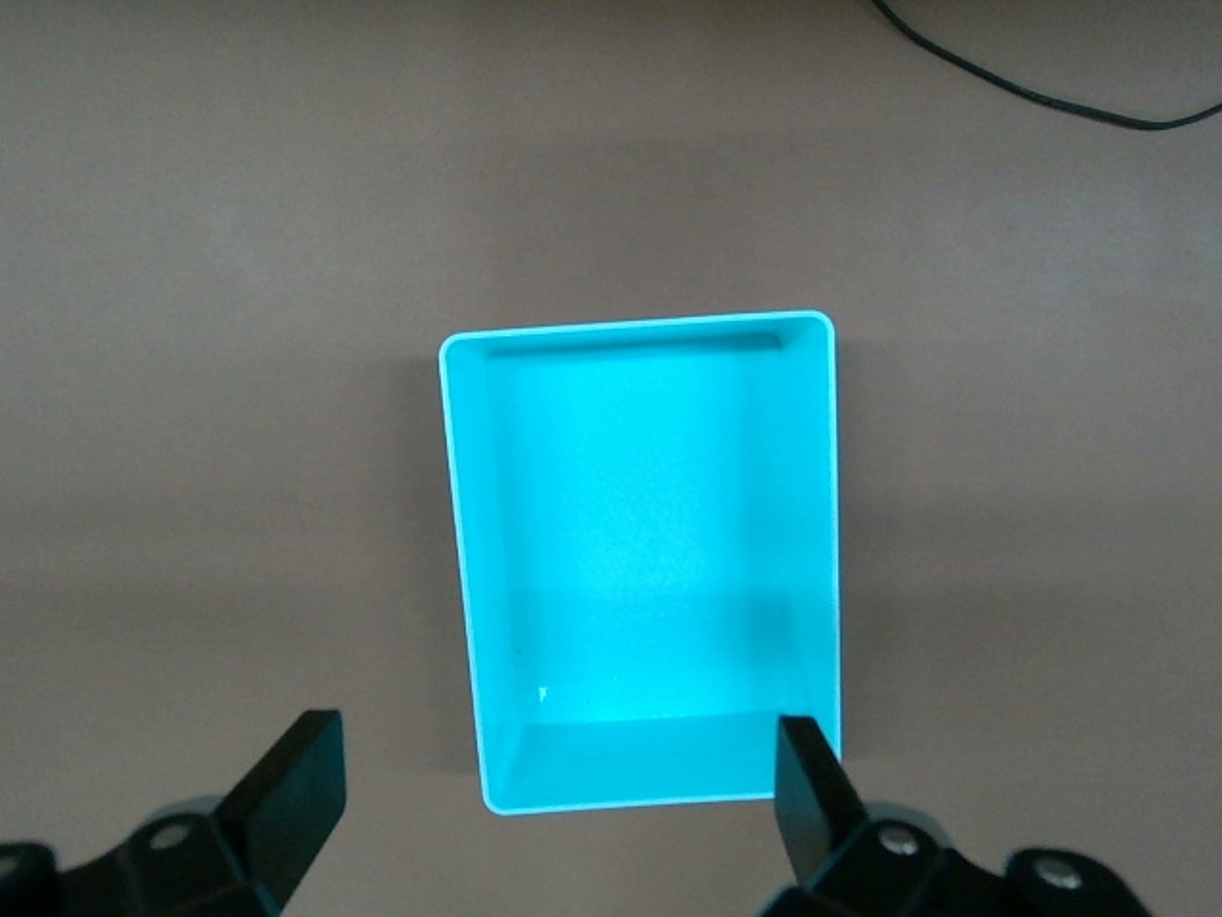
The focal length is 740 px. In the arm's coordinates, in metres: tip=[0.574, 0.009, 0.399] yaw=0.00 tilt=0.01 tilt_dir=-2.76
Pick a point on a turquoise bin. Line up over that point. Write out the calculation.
Turquoise bin: pixel (642, 467)
Going straight down, the gripper lands at: (602, 476)
Error right in the image ≈ 0.030 m
Error up in the image ≈ 0.007 m
Image right, in the arm's axes = (cos(yaw), sin(yaw)) = (cos(0.00), sin(0.00)) = (1.000, 0.000)
Image up, in the arm's axes = (-sin(yaw), cos(yaw)) = (0.000, 1.000)
Move = error right * image right + error up * image up = 0.030 * (1.000, 0.000) + 0.007 * (0.000, 1.000) = (0.030, 0.007) m
Target = tip + move = (0.574, 0.009) + (0.030, 0.007) = (0.604, 0.016) m
Length of the move = sqrt(0.030^2 + 0.007^2) = 0.031 m
Lined up to begin with (within 0.02 m)? 0.031 >= 0.02, so no
